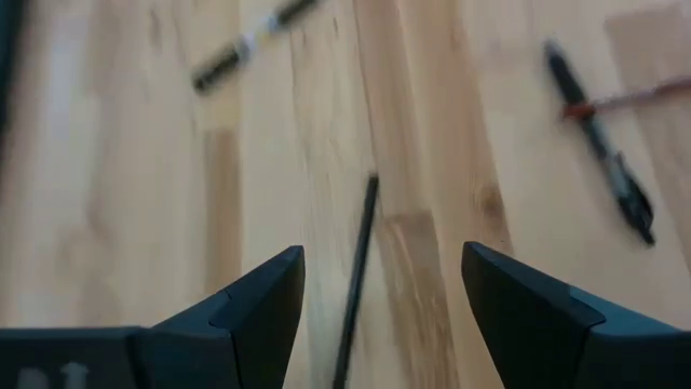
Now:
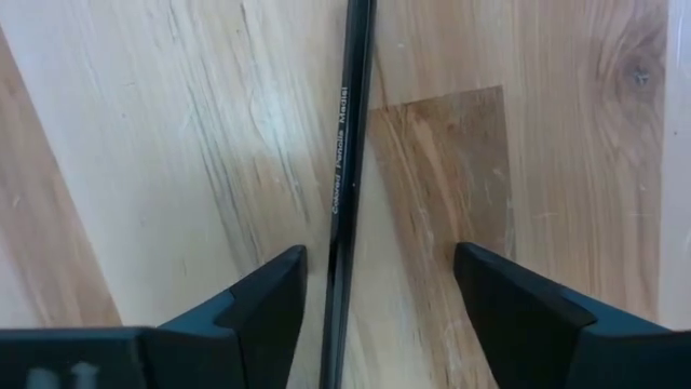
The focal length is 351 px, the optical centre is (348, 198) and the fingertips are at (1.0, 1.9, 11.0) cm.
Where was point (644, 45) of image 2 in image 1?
[492, 197]
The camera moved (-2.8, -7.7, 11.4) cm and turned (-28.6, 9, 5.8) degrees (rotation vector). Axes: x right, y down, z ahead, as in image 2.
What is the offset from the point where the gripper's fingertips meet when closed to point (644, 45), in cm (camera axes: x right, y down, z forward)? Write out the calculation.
Same point in image 1: (492, 197)
Lens distortion: small
With the camera's turn undone = (492, 197) rotated by (28.6, -9, -5.8) degrees = (436, -3)
Disparity in x = 436 − 644 = -208 px
Pixels from centre = 436 − 348 = 88 px
Depth = (focal length × move right − pixels from centre × move ahead) ÷ disparity = (351 × (-2.8) − 88 × 11.4) ÷ (-208) = (-982.8 − 1003.2) ÷ (-208) = -1986 ÷ (-208) = 9.5 cm
Right of the camera = (x − centre x) × depth ÷ focal length = (644 − 348) × 9.5 ÷ 351 = 8.0 cm
Down from the camera = (y − centre y) × depth ÷ focal length = (45 − 198) × 9.5 ÷ 351 = -4.1 cm
From the fingertips = (right, down, depth) − fingertips = (8.0, -4.1, 9.5) − (1.0, 1.9, 11.0) = (7.0, -6.0, -1.5) cm
Between the fingers? no
